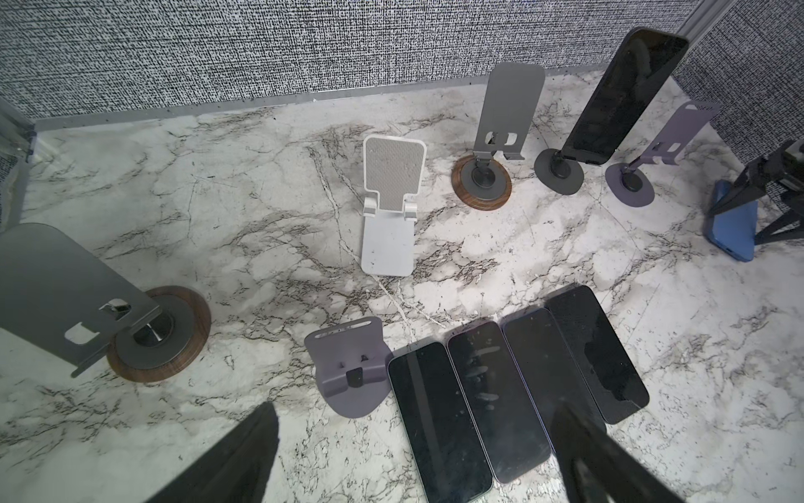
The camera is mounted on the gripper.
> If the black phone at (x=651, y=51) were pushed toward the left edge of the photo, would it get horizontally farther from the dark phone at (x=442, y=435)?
No.
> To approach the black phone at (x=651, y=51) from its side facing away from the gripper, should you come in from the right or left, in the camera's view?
Right.
